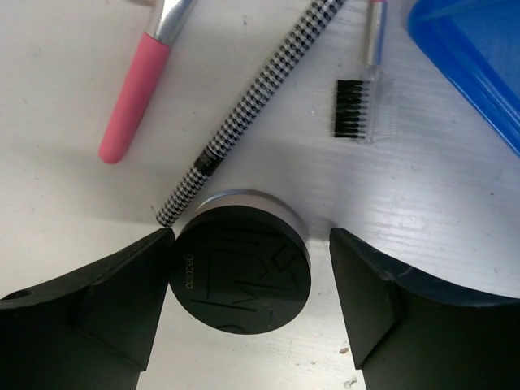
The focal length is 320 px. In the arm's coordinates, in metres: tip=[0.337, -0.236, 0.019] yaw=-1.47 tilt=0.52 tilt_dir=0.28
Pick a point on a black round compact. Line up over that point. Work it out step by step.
Black round compact: at (240, 267)
Going straight down, the gripper lands at: (249, 234)
Error right in the picture: about 0.000 m
Error up in the picture: about -0.004 m
Picture right, in the arm's axes = (cos(yaw), sin(yaw)) = (cos(-1.47), sin(-1.47)) = (0.101, -0.995)
Picture up, in the arm's axes = (-sin(yaw), cos(yaw)) = (0.995, 0.101)
Move = error right * picture right + error up * picture up = 0.000 * (0.101, -0.995) + (-0.004) * (0.995, 0.101) = (-0.004, 0.000) m
Target = tip + move = (0.337, -0.236) + (-0.004, 0.000) = (0.333, -0.236) m
Distance to move = sqrt((-0.004)^2 + 0.000^2) = 0.004 m
Already lined up (within 0.02 m)? 0.004 < 0.02, so yes
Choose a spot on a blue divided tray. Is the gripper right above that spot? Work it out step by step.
Blue divided tray: at (470, 36)
Going straight down, the gripper lands at: (249, 234)
Error right in the picture: about 0.079 m
Error up in the picture: about 0.082 m
Picture right, in the arm's axes = (cos(yaw), sin(yaw)) = (cos(-1.47), sin(-1.47)) = (0.101, -0.995)
Picture up, in the arm's axes = (-sin(yaw), cos(yaw)) = (0.995, 0.101)
Move = error right * picture right + error up * picture up = 0.079 * (0.101, -0.995) + 0.082 * (0.995, 0.101) = (0.090, -0.070) m
Target = tip + move = (0.337, -0.236) + (0.090, -0.070) = (0.427, -0.306) m
Distance to move = sqrt(0.090^2 + (-0.070)^2) = 0.114 m
Lined up (within 0.02 m)? 0.114 >= 0.02, so no
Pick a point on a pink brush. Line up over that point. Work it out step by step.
Pink brush: at (168, 16)
Going straight down, the gripper lands at: (249, 234)
Error right in the picture: about -0.029 m
Error up in the picture: about 0.090 m
Picture right, in the arm's axes = (cos(yaw), sin(yaw)) = (cos(-1.47), sin(-1.47)) = (0.101, -0.995)
Picture up, in the arm's axes = (-sin(yaw), cos(yaw)) = (0.995, 0.101)
Move = error right * picture right + error up * picture up = -0.029 * (0.101, -0.995) + 0.090 * (0.995, 0.101) = (0.087, 0.038) m
Target = tip + move = (0.337, -0.236) + (0.087, 0.038) = (0.424, -0.198) m
Distance to move = sqrt(0.087^2 + 0.038^2) = 0.095 m
Already lined up (within 0.02 m)? 0.095 >= 0.02, so no
